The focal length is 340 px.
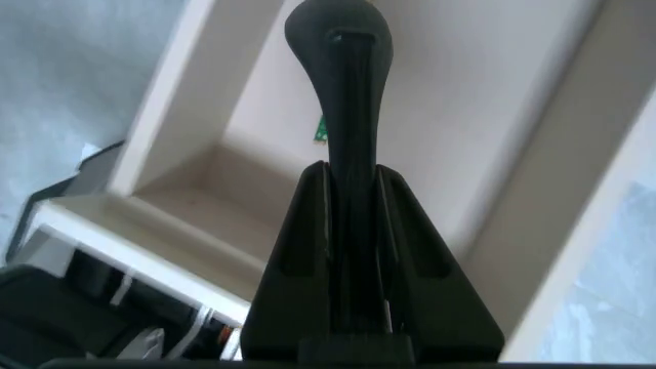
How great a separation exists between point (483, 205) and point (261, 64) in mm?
309

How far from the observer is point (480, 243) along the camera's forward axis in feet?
1.271

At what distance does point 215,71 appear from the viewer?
0.304m

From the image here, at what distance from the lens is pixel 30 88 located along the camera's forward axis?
87.8 centimetres

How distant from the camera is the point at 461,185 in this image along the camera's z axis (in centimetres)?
40.0

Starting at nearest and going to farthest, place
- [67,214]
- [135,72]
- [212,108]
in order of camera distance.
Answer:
[67,214]
[212,108]
[135,72]

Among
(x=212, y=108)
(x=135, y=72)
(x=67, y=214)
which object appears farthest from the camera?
(x=135, y=72)

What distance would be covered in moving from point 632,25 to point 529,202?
18.7cm

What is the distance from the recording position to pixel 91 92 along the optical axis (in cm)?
86.4

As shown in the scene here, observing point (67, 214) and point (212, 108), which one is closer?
point (67, 214)

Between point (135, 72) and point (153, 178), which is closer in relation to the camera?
point (153, 178)

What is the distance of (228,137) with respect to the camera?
15.67 inches

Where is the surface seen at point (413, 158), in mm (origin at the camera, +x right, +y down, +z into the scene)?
(106, -32, 400)

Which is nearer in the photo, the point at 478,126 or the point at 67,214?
the point at 67,214

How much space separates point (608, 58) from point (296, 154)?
0.329m

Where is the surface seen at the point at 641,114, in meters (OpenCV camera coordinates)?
(0.243, -0.054, 0.255)

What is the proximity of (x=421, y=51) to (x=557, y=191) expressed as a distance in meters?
0.209

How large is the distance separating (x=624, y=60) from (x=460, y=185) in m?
0.186

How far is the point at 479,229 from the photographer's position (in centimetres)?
39.9

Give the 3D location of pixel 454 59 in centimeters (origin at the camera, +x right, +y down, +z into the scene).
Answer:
(15.1, -14.6, 38.8)

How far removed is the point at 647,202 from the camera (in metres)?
0.738

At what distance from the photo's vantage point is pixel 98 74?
0.859 meters

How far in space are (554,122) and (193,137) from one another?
1.245 feet
